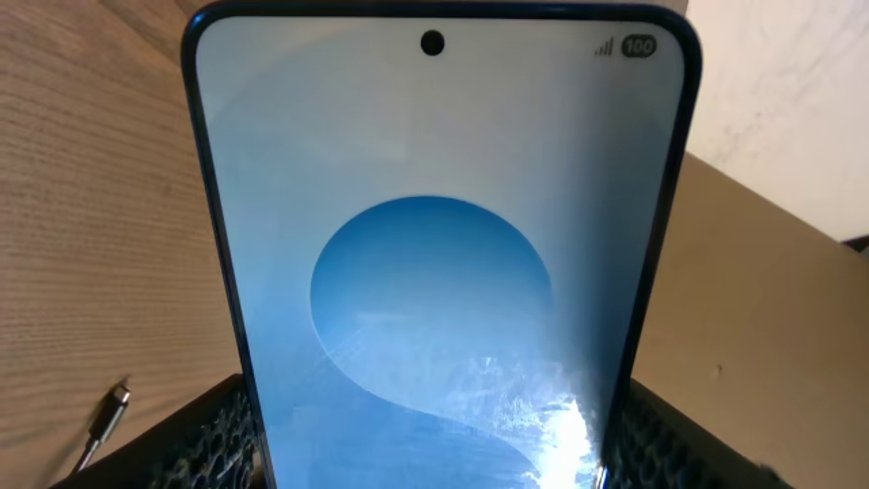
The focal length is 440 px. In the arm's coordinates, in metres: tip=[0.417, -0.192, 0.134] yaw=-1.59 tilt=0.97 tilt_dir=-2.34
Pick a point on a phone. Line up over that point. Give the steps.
Phone: at (441, 140)
Where the gripper would land: (432, 400)
Offset right in the picture ~ 0.024 m
Offset up in the picture ~ 0.045 m
Picture right, in the arm's axes = (cos(yaw), sin(yaw)) = (cos(-1.59), sin(-1.59)) = (-0.019, -1.000)
Picture up, in the arm's axes = (-sin(yaw), cos(yaw)) = (1.000, -0.019)
Move = offset right * picture right + offset up * picture up = 0.024 * (-0.019, -1.000) + 0.045 * (1.000, -0.019) = (0.045, -0.025) m
New position = tip + move = (0.417, -0.192) + (0.045, -0.025) = (0.462, -0.217) m
Distance to move = sqrt(0.045**2 + (-0.025)**2) = 0.051 m
Lined up before the move (within 0.02 m)? 0.051 >= 0.02, so no
